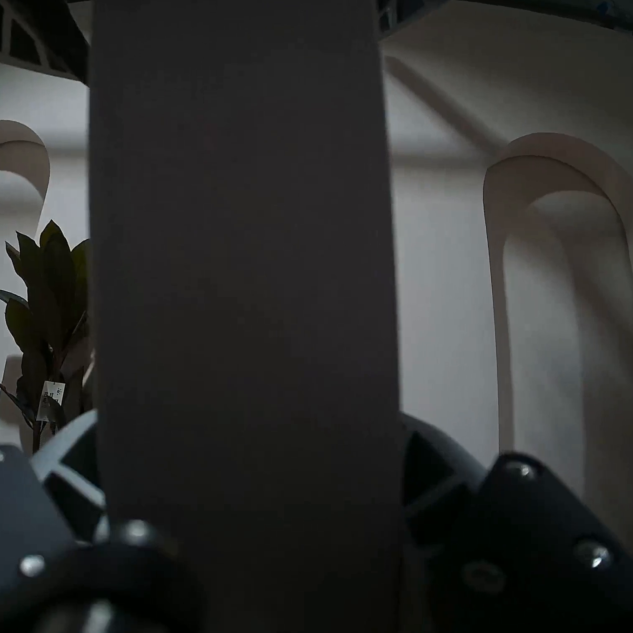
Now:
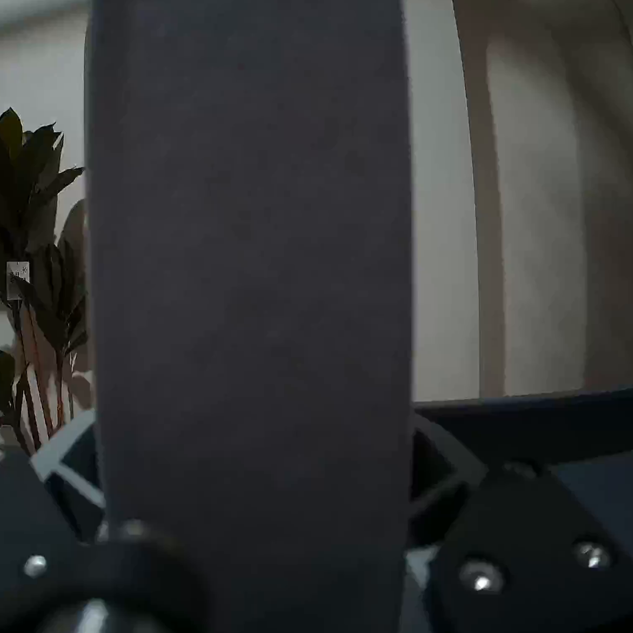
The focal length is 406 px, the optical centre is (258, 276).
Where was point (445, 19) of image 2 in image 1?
[476, 222]
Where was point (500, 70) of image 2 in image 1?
[514, 266]
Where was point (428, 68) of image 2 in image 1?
[460, 262]
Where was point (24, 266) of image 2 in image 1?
[59, 387]
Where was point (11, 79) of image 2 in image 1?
[77, 200]
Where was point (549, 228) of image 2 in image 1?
[554, 409]
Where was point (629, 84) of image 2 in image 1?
[624, 282]
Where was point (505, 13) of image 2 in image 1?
[521, 216]
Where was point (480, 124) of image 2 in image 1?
[496, 311]
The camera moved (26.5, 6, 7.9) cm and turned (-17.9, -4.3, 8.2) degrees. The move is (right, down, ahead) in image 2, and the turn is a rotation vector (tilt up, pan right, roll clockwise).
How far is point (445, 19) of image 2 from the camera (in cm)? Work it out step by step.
Same point in image 1: (476, 222)
Lens distortion: too large to triangulate
Depth by eye ≈ 119.8 cm
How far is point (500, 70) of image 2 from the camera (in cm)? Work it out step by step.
Same point in image 1: (514, 266)
Lens distortion: too large to triangulate
Depth by eye ≈ 134.8 cm
